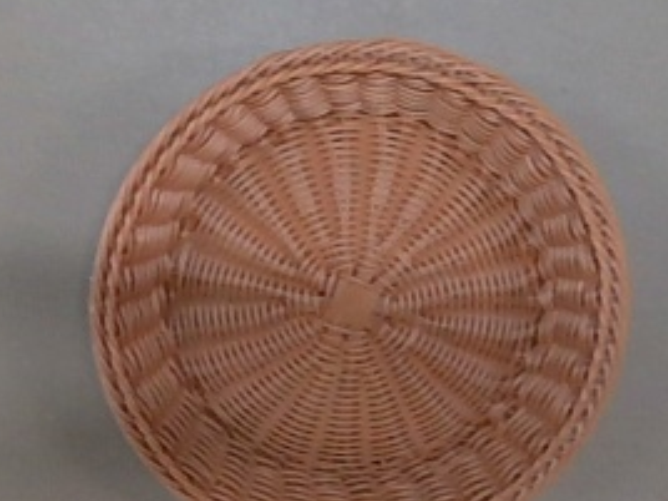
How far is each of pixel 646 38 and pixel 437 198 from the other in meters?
0.15

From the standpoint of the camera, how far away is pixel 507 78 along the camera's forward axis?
57.5cm

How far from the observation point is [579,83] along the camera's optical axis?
1.900ft

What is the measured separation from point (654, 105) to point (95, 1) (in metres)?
0.33

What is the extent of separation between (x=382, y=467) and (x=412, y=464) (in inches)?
0.72

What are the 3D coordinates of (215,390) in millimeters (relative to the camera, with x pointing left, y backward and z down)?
(72, -576, 85)

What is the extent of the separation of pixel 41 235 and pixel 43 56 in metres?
0.10

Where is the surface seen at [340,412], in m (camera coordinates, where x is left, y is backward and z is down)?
(-0.003, -0.582, 0.099)

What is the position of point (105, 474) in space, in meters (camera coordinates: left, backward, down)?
(0.145, -0.593, 0.142)

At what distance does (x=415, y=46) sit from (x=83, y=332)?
0.26m

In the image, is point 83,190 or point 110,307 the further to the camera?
point 83,190

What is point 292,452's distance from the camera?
0.58 m

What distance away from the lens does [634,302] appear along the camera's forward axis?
1.964 feet

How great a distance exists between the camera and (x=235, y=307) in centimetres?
57.0

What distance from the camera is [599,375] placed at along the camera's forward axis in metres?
0.55

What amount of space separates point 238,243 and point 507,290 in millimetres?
160

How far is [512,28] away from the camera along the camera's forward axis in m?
0.57

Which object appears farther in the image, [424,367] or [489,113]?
[424,367]

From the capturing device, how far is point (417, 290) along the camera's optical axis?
1.880 ft

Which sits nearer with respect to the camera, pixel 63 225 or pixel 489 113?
pixel 489 113

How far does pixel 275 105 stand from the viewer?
0.54m
